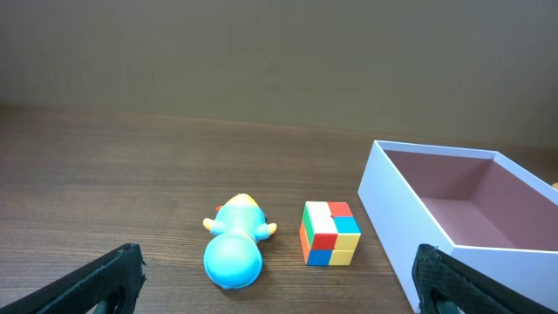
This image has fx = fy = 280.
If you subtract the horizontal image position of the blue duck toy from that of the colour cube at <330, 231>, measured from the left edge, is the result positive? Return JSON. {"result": "yes"}
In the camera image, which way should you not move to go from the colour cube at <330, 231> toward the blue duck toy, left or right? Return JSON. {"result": "right"}
